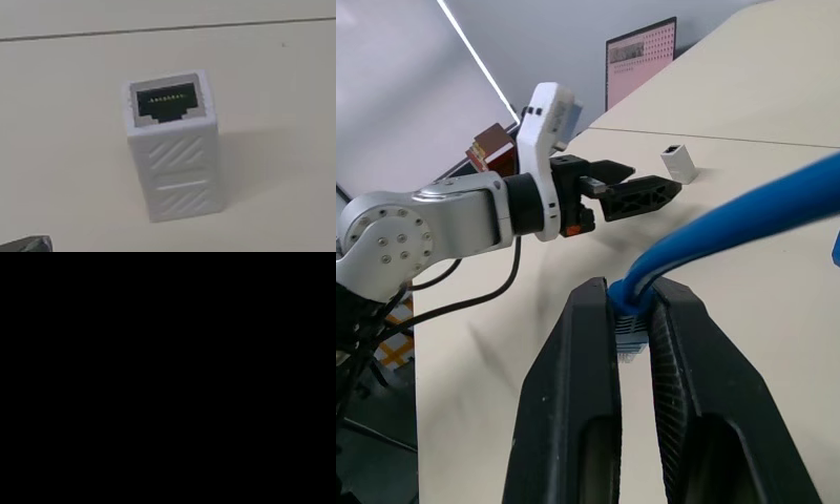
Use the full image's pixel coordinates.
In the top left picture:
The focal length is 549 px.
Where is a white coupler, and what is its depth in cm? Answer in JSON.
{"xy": [170, 146], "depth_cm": 12.4}
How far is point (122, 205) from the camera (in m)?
0.150
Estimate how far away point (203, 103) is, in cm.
12.5
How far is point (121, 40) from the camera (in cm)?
19.5
